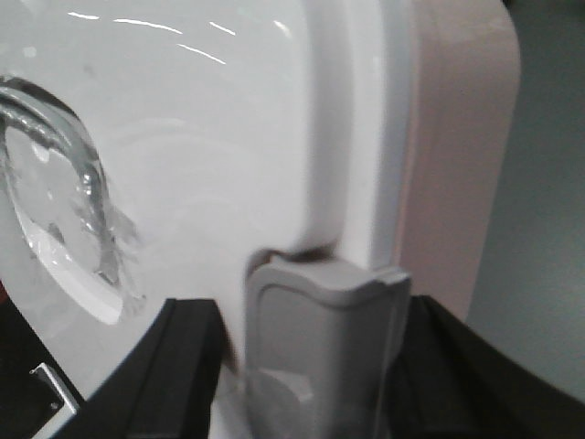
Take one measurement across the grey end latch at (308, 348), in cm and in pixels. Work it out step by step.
Physical size ≈ 3.3 cm
Opposite edges: (246, 346), (397, 352)
Size in pixels = √((397 - 246)² + (352 - 346)²) = 151 px
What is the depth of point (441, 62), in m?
0.079
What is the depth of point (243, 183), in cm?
9.6
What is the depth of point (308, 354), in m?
0.085
